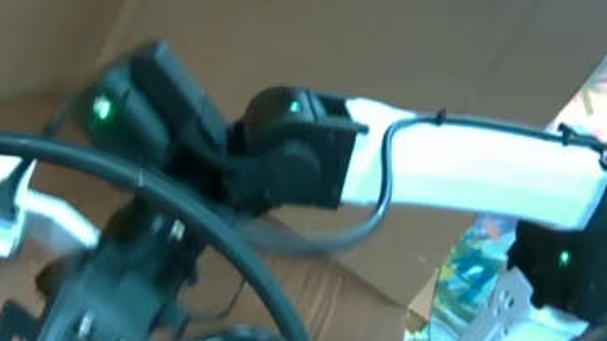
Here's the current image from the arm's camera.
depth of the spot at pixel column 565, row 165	14.1 inches.
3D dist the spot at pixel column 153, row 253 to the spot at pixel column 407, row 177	6.4 inches.
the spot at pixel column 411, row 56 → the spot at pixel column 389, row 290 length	17.8 inches.
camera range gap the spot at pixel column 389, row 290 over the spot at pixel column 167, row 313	31.0 inches.
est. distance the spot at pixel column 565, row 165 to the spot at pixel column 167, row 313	10.5 inches.
